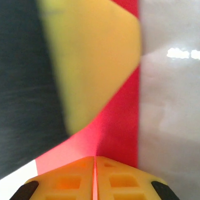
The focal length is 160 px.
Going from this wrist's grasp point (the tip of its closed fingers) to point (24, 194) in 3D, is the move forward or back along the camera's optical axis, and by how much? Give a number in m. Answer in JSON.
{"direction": "back", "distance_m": 0.039}

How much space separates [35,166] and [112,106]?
10.4 cm

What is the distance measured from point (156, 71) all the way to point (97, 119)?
0.038m

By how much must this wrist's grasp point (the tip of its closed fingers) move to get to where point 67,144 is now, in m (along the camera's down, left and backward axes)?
(-0.007, 0.018, -0.012)

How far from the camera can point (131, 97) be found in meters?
0.070

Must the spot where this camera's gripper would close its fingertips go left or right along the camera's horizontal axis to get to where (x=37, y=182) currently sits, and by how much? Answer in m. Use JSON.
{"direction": "left", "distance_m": 0.021}

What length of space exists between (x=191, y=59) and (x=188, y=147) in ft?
0.105

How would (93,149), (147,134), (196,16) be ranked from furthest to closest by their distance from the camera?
(93,149) > (147,134) > (196,16)

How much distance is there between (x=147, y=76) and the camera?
0.063 meters

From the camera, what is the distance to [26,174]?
15.6 centimetres

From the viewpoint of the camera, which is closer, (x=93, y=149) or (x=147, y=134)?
(x=147, y=134)

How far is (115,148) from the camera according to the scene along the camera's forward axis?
0.272 feet

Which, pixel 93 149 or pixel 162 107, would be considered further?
pixel 93 149

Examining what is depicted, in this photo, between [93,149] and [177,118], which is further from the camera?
[93,149]

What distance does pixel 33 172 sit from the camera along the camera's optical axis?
0.479ft

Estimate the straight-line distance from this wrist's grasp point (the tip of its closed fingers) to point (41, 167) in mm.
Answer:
66

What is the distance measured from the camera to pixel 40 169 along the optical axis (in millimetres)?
137

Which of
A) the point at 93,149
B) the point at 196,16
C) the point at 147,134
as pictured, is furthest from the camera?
the point at 93,149

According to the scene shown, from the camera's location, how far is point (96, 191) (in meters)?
0.093

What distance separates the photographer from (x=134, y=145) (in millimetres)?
76

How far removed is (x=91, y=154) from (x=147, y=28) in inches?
2.80

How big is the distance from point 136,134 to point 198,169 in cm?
2.6

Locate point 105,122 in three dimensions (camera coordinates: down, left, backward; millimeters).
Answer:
(11, -3, -82)

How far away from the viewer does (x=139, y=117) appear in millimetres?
70

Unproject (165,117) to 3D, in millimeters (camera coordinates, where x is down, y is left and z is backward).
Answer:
(7, -25, -63)

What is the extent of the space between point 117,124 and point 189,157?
32mm

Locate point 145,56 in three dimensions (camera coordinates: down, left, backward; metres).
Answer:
(-0.016, -0.017, -0.061)
